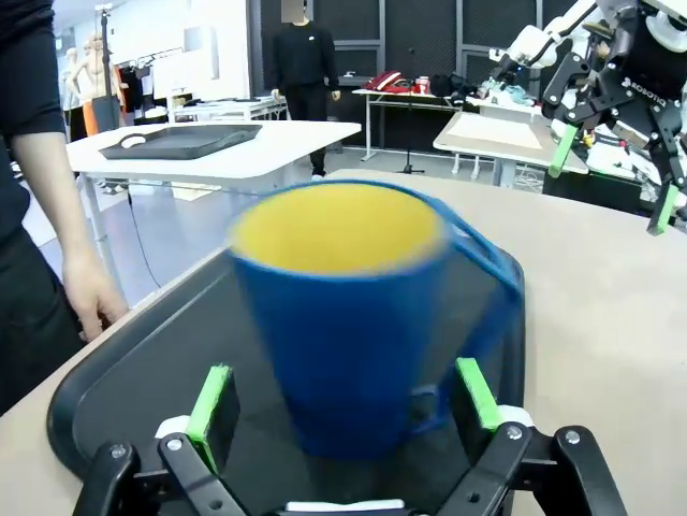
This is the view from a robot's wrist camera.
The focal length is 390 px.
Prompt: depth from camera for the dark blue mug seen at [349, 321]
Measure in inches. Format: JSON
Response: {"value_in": 4.6}

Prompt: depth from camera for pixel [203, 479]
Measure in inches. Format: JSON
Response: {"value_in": 3.0}

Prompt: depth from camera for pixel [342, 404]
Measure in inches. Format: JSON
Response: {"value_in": 5.7}

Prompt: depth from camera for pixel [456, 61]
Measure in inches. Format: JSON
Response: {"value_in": 152.8}

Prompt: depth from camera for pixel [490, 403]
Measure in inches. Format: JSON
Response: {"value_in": 4.2}

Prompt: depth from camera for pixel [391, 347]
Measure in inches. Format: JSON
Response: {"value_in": 5.1}

